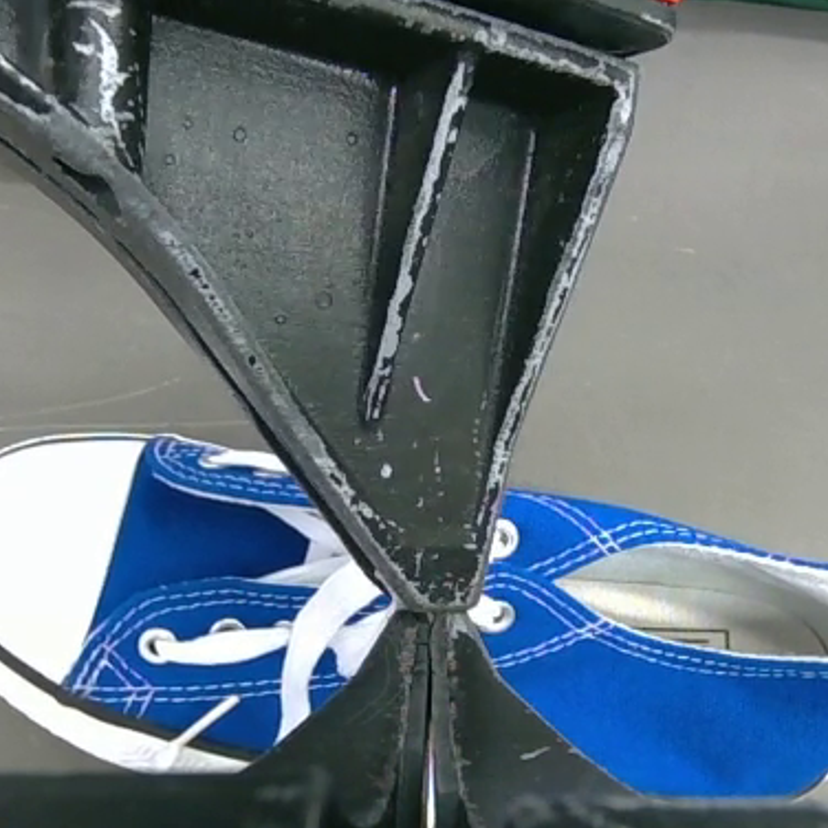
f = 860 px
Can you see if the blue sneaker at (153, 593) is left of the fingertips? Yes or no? Yes.
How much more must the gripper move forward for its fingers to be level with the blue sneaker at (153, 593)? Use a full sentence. The blue sneaker at (153, 593) lies ahead of the gripper tips, along the gripper axis, by 4.2 centimeters.
